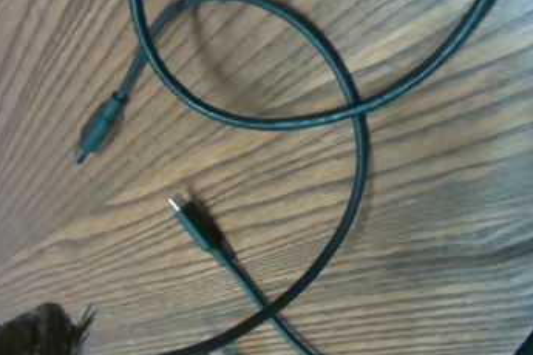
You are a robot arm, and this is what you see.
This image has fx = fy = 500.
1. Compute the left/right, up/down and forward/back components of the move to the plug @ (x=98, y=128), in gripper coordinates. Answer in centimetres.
left 11.6; down 2.2; forward 15.4
